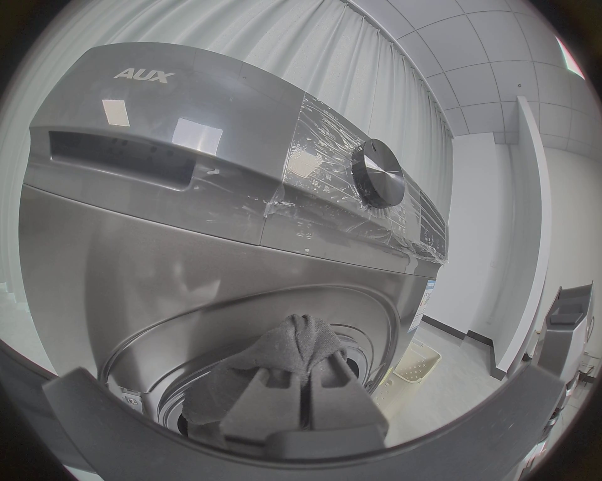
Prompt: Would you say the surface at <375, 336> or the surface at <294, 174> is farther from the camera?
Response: the surface at <375, 336>

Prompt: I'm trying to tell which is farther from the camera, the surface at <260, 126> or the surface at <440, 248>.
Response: The surface at <440, 248> is more distant.

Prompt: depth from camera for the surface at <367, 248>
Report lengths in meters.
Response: Somewhere near 0.140 meters.

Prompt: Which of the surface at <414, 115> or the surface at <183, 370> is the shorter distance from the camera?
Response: The surface at <183, 370> is closer to the camera.

